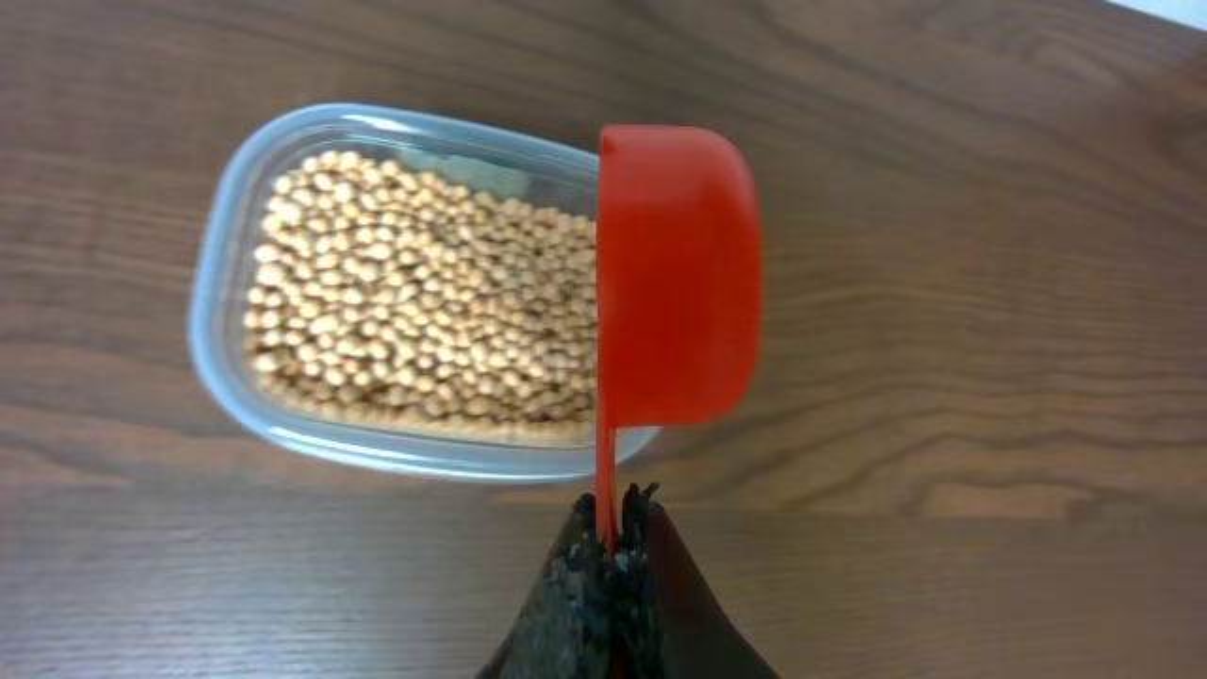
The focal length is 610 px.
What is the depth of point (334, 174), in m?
0.215
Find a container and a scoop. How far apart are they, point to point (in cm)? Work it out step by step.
Container: pixel (517, 166), depth ≈ 22.9 cm
Scoop: pixel (676, 232), depth ≈ 10.3 cm
Difference in the image plane ≈ 6.3 cm
Depth difference = 22.9 − 10.3 = 12.6 cm
Total distance = √(difference in the image plane² + depth difference²) = √(6.3² + 12.6²) = 14.1 cm
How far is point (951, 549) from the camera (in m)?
0.334
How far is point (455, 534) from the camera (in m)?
0.265
